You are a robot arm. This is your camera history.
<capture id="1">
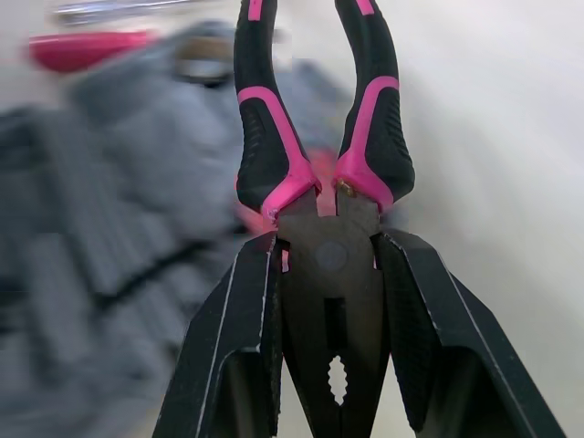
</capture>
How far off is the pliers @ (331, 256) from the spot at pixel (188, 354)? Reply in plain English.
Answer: About 4.1 centimetres.
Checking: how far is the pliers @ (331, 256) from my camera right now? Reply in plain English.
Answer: Roughly 8.6 centimetres from the viewpoint.
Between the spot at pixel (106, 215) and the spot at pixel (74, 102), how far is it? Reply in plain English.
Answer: About 9.8 centimetres apart.
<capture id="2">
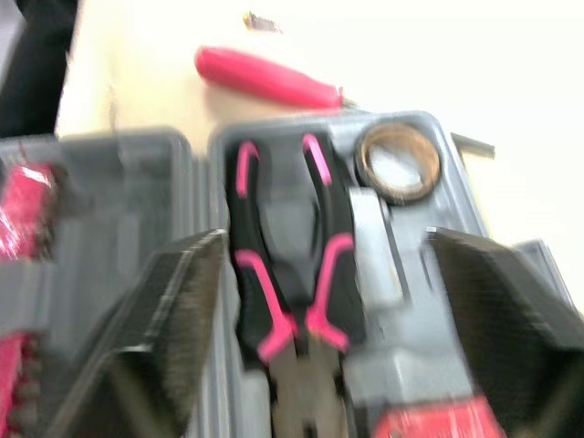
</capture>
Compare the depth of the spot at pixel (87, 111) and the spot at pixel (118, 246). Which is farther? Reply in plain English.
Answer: The spot at pixel (87, 111) is further away.
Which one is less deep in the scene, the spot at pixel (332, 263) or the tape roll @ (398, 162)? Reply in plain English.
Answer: It looks like the spot at pixel (332, 263) is nearer.
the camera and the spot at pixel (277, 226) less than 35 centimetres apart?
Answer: yes
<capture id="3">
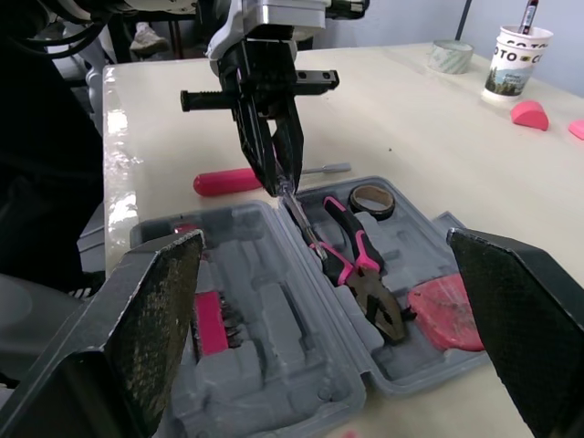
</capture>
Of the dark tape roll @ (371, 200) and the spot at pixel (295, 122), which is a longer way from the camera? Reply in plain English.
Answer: The dark tape roll @ (371, 200) is further.
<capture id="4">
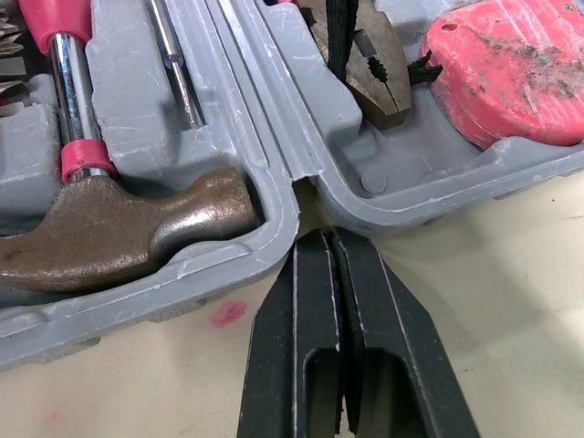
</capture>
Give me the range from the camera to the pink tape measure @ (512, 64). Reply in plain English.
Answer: 9.9 centimetres from the camera.
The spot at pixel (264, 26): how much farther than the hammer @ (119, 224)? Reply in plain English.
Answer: The gap is 2.6 centimetres.
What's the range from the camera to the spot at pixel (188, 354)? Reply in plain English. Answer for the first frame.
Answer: 5.8 centimetres or so.
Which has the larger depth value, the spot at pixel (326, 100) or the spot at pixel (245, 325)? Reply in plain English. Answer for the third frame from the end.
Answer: The spot at pixel (326, 100) sits farther back.
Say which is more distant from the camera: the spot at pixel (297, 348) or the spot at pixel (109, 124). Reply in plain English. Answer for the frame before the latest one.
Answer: The spot at pixel (109, 124) sits farther back.
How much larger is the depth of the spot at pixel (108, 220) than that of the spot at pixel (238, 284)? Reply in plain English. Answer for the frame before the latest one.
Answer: Around 6.8 centimetres deeper.
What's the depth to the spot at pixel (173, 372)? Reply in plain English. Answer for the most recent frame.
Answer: Around 9.1 centimetres.
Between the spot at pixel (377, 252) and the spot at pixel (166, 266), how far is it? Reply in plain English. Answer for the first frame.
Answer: About 11.7 centimetres, straight-line.
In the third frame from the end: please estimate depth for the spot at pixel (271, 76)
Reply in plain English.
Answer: That's 20.1 centimetres.
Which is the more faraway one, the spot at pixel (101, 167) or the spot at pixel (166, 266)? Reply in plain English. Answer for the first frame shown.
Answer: the spot at pixel (101, 167)
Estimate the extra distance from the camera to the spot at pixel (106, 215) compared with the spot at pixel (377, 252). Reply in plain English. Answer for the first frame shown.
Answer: Depth difference is 9.7 centimetres.
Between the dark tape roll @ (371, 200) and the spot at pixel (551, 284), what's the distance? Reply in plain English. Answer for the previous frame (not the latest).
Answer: I'd say 28.1 centimetres.
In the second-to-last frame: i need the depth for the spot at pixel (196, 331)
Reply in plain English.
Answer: That's 22.7 centimetres.
